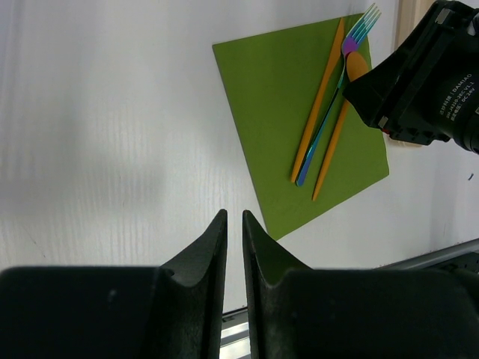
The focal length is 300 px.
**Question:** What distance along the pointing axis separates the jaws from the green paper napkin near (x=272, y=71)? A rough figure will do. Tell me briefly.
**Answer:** Close to 184 mm.

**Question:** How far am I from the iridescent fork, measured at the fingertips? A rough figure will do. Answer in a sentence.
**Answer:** The iridescent fork is 292 mm away.

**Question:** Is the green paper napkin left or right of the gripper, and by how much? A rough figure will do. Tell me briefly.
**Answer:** From here, 36 mm right.

